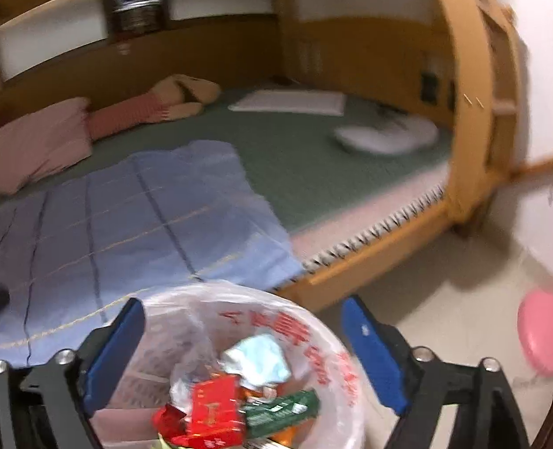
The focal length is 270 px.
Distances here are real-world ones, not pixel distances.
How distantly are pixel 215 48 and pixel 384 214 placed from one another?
1521 millimetres

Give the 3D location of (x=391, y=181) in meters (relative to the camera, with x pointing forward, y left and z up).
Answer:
(0.616, -0.281, 0.103)

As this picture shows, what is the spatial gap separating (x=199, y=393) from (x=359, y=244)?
14.46 inches

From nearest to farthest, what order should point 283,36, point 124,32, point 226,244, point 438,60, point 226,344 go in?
point 226,344
point 226,244
point 438,60
point 124,32
point 283,36

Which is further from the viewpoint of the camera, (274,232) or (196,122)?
(196,122)

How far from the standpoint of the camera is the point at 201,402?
0.809 feet

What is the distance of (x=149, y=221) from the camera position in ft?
1.711

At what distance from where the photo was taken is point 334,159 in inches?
27.97

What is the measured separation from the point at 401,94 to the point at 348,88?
0.351 metres

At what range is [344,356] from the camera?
250 mm

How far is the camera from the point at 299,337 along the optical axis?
291 mm

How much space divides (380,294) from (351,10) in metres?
1.387

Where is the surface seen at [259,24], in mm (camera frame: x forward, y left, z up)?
(1462, 75, 1342)

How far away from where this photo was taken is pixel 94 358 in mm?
68

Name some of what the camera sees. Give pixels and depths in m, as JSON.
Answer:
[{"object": "green box", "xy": [281, 412], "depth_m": 0.250}, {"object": "pale floor", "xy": [449, 284], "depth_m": 0.803}, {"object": "blue blanket", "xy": [117, 226], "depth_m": 0.512}, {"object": "trash bin", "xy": [343, 386], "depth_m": 0.233}, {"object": "red carton", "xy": [217, 414], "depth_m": 0.226}]

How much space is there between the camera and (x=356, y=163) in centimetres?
69.2

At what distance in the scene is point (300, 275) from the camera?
16.40 inches
